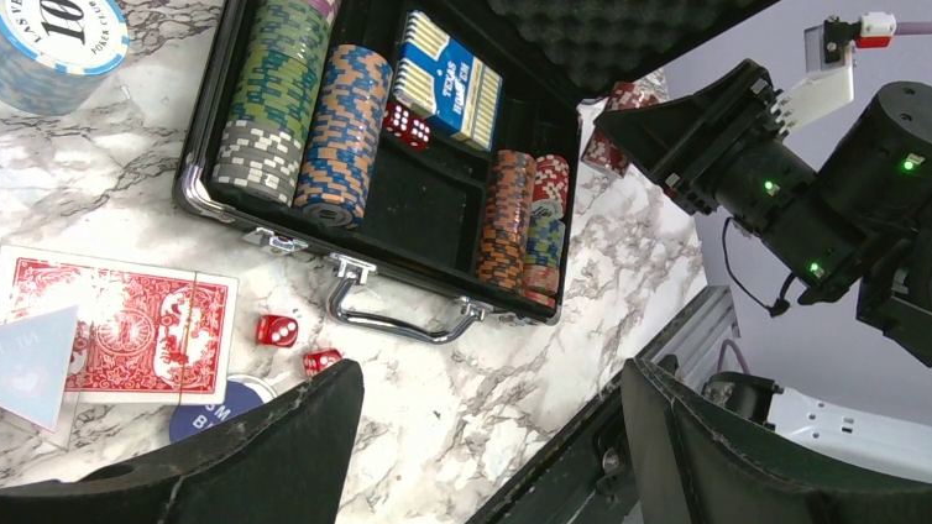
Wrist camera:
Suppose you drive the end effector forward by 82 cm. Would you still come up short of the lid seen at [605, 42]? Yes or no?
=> No
